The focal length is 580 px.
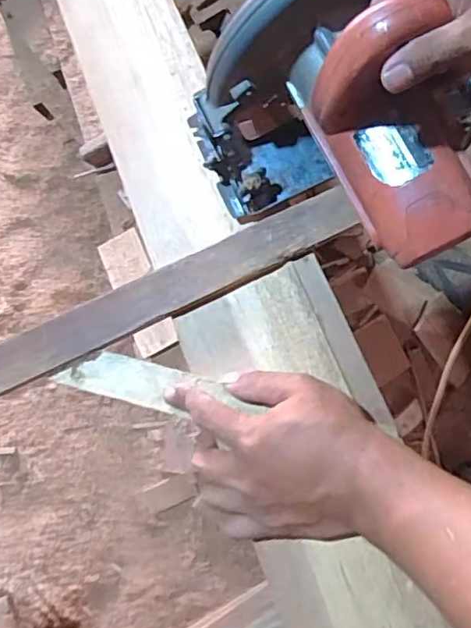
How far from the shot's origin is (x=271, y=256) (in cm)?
48.5

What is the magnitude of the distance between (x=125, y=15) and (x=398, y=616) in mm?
564

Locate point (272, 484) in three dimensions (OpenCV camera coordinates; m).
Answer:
(0.029, 0.108, 0.434)

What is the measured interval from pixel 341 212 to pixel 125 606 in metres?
1.036

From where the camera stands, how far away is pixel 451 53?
304 mm

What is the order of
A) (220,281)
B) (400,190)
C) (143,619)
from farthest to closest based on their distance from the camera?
(143,619) → (220,281) → (400,190)

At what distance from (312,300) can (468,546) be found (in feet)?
0.700

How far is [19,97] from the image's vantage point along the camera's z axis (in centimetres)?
142.6

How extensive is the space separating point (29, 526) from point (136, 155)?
0.990m

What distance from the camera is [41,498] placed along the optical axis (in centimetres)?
132.2

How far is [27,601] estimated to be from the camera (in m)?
1.301

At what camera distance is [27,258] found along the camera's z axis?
4.517ft

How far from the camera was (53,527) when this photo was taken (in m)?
1.311

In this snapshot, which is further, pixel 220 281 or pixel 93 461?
pixel 93 461

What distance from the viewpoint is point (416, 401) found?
4.046 ft

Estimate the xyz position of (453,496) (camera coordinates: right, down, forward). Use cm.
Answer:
(13.1, 10.2, 36.5)

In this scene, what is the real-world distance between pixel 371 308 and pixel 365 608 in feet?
2.633

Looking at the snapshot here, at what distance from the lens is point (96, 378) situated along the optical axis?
508 mm

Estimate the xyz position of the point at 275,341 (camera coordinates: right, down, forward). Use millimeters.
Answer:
(35, 17, 492)

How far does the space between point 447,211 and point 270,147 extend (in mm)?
181

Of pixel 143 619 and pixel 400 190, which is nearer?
pixel 400 190

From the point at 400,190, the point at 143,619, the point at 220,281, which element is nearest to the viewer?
the point at 400,190

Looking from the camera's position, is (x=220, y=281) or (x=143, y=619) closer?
(x=220, y=281)
